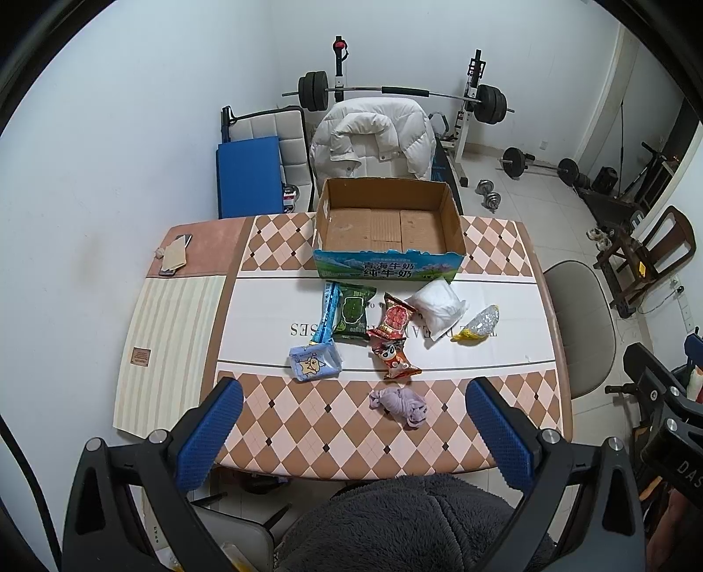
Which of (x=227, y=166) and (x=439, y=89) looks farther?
(x=439, y=89)

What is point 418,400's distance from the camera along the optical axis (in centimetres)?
47.9

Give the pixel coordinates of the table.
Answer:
[483, 440]

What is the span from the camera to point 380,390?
513 millimetres

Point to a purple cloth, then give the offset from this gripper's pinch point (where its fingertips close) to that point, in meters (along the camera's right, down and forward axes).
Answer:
(401, 404), offset (0.091, 0.163, 0.347)

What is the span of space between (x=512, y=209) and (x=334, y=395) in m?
2.015

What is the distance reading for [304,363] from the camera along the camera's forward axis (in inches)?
20.71

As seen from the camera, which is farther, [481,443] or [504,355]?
[504,355]

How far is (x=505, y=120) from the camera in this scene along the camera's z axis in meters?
1.783

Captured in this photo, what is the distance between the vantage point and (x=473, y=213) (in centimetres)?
173.9

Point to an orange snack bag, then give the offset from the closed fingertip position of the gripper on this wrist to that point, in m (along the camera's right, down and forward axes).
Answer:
(396,359), offset (0.082, 0.080, 0.372)

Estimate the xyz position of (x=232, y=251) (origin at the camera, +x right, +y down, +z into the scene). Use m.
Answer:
(-0.346, -0.134, 0.712)

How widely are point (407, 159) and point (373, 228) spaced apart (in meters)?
0.675

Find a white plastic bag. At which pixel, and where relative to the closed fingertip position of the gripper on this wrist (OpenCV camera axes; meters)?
[440,307], offset (0.186, -0.017, 0.422)

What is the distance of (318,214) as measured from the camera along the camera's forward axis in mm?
626

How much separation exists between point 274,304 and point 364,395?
29.5 cm

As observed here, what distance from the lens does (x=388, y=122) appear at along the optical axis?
40.49 inches

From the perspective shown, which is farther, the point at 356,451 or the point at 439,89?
the point at 439,89

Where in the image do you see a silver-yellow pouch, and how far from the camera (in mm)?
(479,324), 554 mm

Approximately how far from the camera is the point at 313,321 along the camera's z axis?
1.982 ft

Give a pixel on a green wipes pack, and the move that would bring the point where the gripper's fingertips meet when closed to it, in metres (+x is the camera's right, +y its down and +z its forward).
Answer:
(353,311), offset (0.000, -0.007, 0.443)

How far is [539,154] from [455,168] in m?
1.146

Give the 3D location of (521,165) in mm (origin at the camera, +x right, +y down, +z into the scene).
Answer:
(1456, -1149, 1797)
